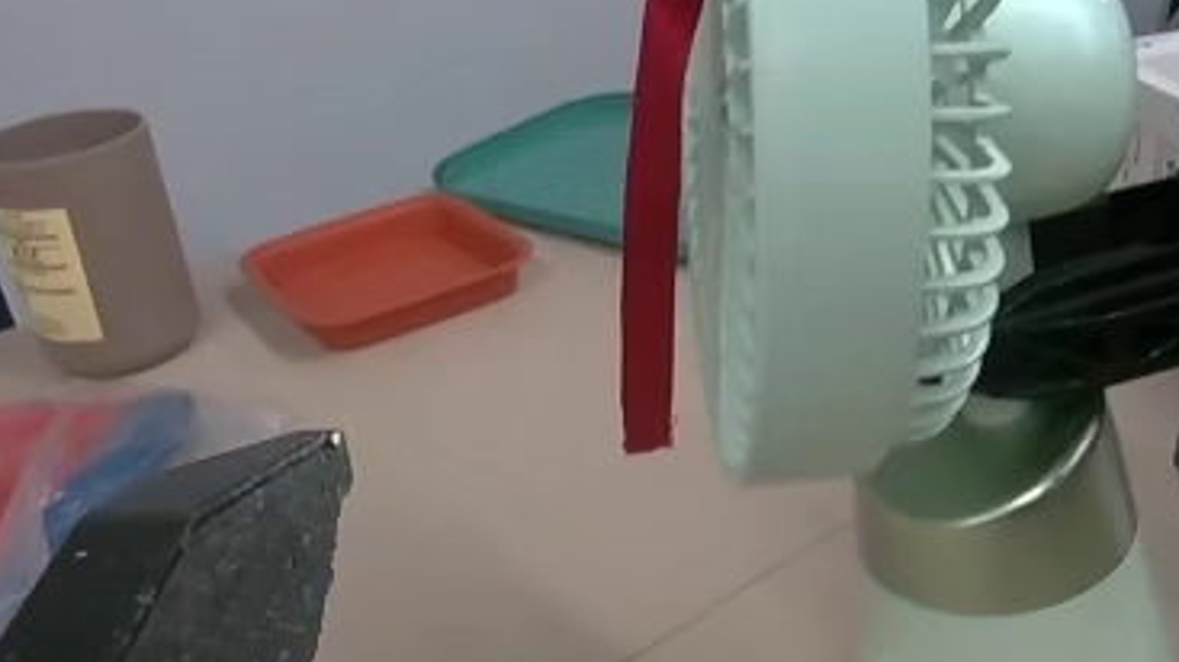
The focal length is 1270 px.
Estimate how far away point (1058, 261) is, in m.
0.250
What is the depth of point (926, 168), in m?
0.171
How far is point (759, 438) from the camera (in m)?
0.194
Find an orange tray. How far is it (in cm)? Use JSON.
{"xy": [435, 277], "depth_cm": 57.9}
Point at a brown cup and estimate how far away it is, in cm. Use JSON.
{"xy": [72, 181], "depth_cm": 48.9}
